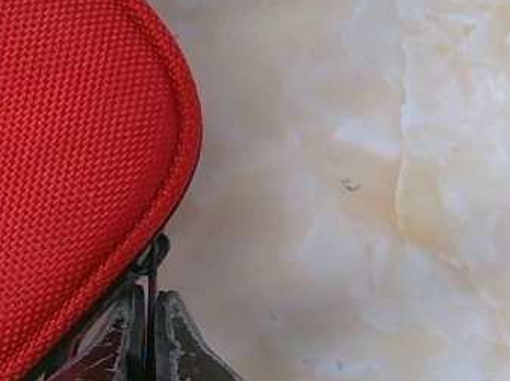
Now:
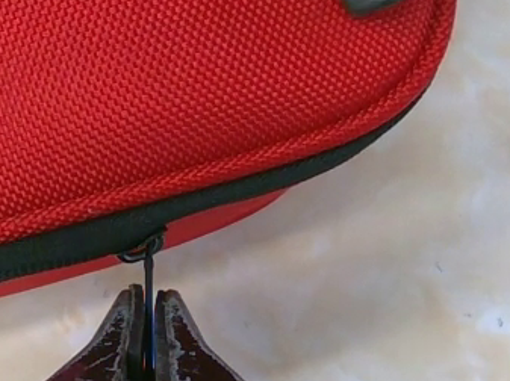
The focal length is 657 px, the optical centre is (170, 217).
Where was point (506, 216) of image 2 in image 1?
[338, 258]
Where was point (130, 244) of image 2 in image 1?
moved
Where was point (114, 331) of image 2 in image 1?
on the gripper
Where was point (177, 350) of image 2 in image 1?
on the gripper
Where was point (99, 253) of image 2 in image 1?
moved
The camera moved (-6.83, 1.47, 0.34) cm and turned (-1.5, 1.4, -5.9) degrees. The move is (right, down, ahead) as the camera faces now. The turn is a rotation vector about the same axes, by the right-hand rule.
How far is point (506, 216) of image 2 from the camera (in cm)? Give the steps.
Match in image 1: (338, 258)
Lens distortion: small
With the camera's turn undone = (338, 258) rotated by (1.5, -1.4, 5.9) degrees = (317, 257)
Disparity in x = 317 - 506 = -189 px
Pixels from centre = 317 - 170 = 147 px
Depth = (focal length * move right - pixels from centre * move ahead) / disparity = (657 * (-6.83) - 147 * 0.34) / (-189) = (-4487.31 - 49.98) / (-189) = -4537.29 / (-189) = 24.0 cm
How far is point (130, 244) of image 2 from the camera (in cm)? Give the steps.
Match in image 1: it moved, so can't triangulate
Depth ~ 14.3 cm
